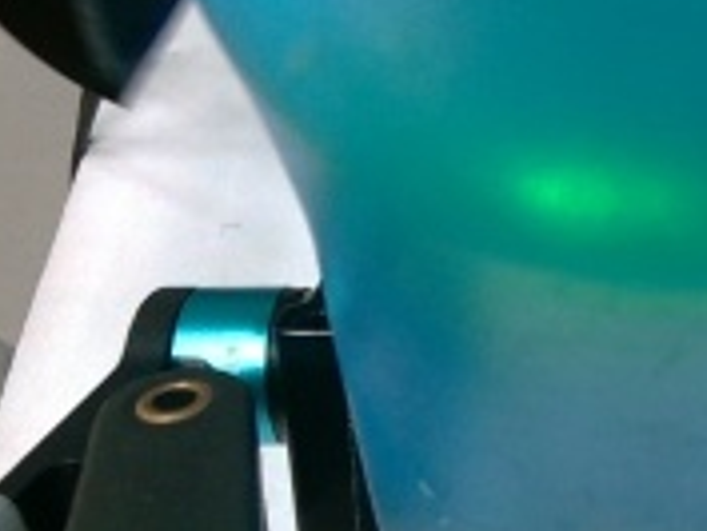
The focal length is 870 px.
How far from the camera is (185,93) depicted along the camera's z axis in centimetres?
36.2

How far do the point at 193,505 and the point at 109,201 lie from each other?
28.7cm

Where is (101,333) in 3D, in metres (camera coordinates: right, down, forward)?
(-0.079, 0.021, 0.303)

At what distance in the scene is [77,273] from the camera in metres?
0.32

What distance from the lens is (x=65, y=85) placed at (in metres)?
1.32

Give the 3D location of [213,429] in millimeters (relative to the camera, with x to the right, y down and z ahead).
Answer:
(-10, 12, 69)

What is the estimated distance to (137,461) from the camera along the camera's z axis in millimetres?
66

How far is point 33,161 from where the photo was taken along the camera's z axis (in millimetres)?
1236

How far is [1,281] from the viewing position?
3.682ft

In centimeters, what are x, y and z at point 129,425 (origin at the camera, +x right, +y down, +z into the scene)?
(-1.6, 1.2, 7.0)

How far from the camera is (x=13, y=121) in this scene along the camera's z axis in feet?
4.22

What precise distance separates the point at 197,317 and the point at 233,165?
9.90 inches

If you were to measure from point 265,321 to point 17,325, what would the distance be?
3.455 ft

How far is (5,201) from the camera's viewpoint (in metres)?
1.20

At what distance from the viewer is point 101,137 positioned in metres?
0.35
